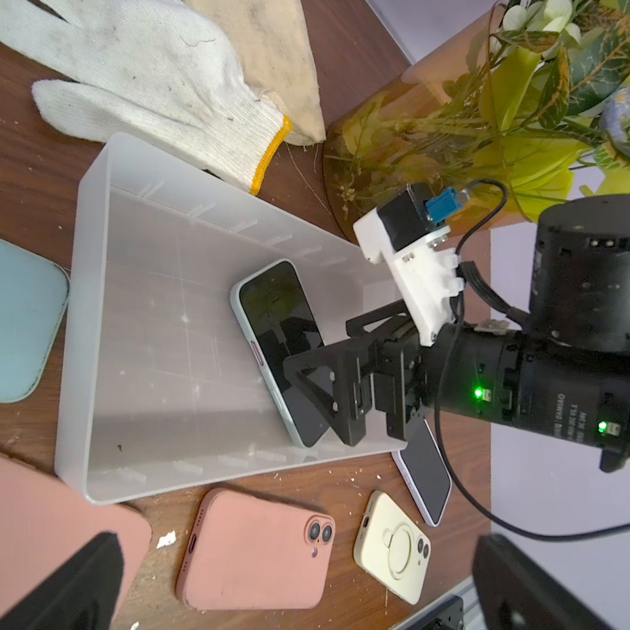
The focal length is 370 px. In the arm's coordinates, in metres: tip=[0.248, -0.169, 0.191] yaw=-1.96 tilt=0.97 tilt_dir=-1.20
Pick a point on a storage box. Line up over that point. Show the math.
Storage box: pixel (171, 419)
Spot straight below the gripper: (77, 447)
Error right in the image ≈ 0.058 m
Error up in the image ≈ 0.010 m
Image right, in the arm's axes = (cos(yaw), sin(yaw)) = (cos(-1.96), sin(-1.96)) = (-0.379, -0.925)
Image up, in the arm's axes = (-sin(yaw), cos(yaw)) = (0.925, -0.379)
Move = error right × image right + error up × image up = 0.058 × (-0.379, -0.925) + 0.010 × (0.925, -0.379) = (-0.013, -0.057) m
New position = tip + move = (0.248, -0.169) + (-0.013, -0.057) = (0.235, -0.226) m
Distance to move = √((-0.013)² + (-0.057)²) = 0.058 m
Lined up to begin with (within 0.02 m)? 0.058 ≥ 0.02, so no
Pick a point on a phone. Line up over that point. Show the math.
Phone: pixel (258, 551)
Spot straight below the gripper: (77, 447)
Error right in the image ≈ 0.132 m
Error up in the image ≈ -0.091 m
Image right, in the arm's axes = (cos(yaw), sin(yaw)) = (cos(-1.96), sin(-1.96)) = (-0.379, -0.925)
Image up, in the arm's axes = (-sin(yaw), cos(yaw)) = (0.925, -0.379)
Move = error right × image right + error up × image up = 0.132 × (-0.379, -0.925) + (-0.091) × (0.925, -0.379) = (-0.134, -0.088) m
New position = tip + move = (0.248, -0.169) + (-0.134, -0.088) = (0.114, -0.257) m
Distance to move = √((-0.134)² + (-0.088)²) = 0.160 m
Lined up to begin with (within 0.02 m)? 0.160 ≥ 0.02, so no
